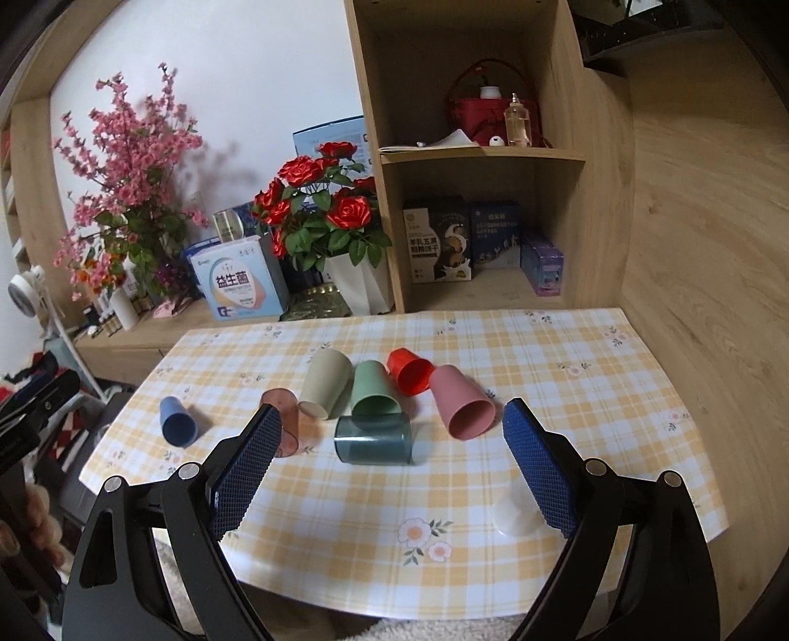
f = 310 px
If the potted red rose plant were turned to face toward the white cup at (x=516, y=513), which way would it face in the image, left or right?
Answer:
right
If you swept your eyes up from the bottom edge of the picture, which of the potted red rose plant or the white cup at (x=516, y=513) would you come to first?
Answer:
the white cup
From the camera's view, is it untrue that the pink cup at (x=461, y=402) is not to the left of the potted red rose plant?
Answer:
no
Lowering the maximum range of a depth filter until one of the white cup at (x=516, y=513) or the potted red rose plant is dropped, which goes first?
Answer:
the potted red rose plant
From the camera's view, the space between the beige cup at (x=326, y=382) and the blue cup at (x=176, y=422) lies on which side of the beige cup at (x=326, y=382), left or right?
Answer:
left
Which side of the blue cup at (x=176, y=422), right or left from the camera's view, is nearer to the beige cup at (x=326, y=382) for a hand to reach in?
Answer:
right
